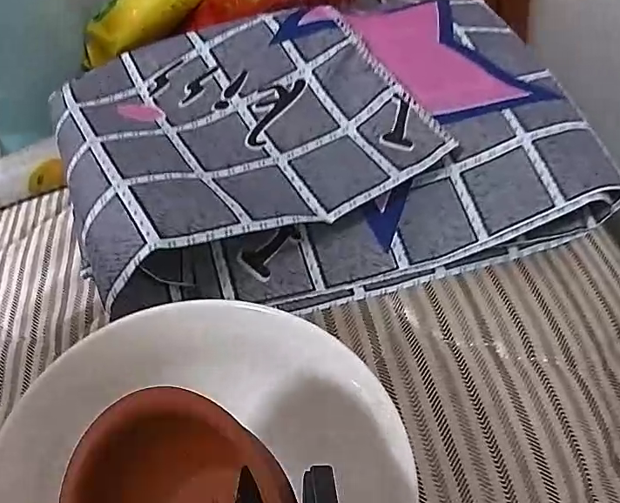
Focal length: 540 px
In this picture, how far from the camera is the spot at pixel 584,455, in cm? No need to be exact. About 17 cm.
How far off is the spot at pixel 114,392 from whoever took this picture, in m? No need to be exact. About 0.16 m.
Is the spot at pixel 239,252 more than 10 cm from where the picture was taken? Yes.
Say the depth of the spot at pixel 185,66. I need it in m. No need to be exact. About 0.28 m.
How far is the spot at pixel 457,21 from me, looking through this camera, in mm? About 289 mm.
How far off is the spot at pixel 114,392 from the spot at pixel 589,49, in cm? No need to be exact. About 44 cm.
